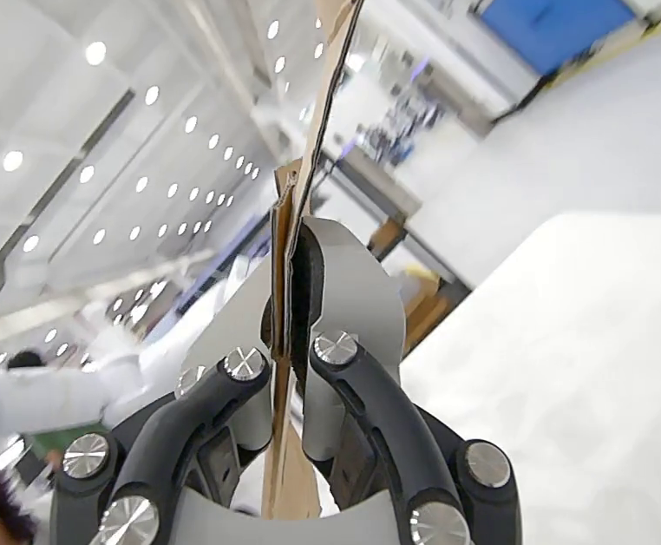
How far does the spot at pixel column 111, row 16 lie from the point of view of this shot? 351 centimetres
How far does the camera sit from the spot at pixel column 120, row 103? 431 centimetres
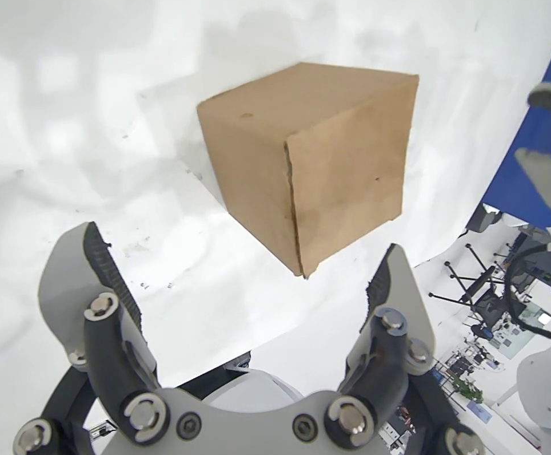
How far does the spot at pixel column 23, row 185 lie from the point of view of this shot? 12 centimetres
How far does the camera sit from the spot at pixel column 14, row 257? 13 centimetres
